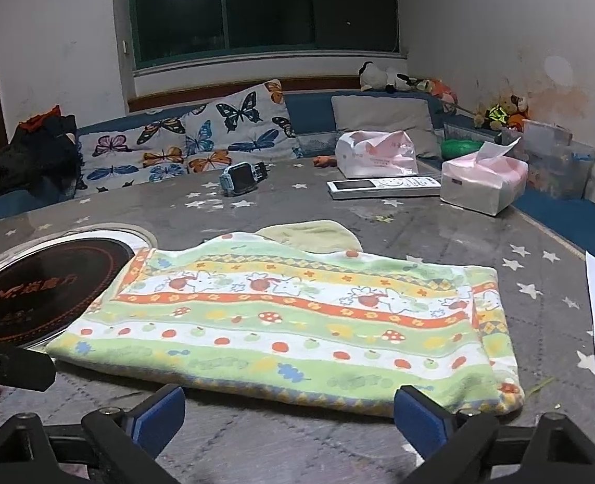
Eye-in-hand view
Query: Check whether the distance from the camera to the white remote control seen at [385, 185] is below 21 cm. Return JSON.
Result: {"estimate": false}
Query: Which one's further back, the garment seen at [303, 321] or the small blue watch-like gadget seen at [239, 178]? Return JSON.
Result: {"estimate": "small blue watch-like gadget"}
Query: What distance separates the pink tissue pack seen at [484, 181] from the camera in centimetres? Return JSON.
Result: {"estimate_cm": 43.6}
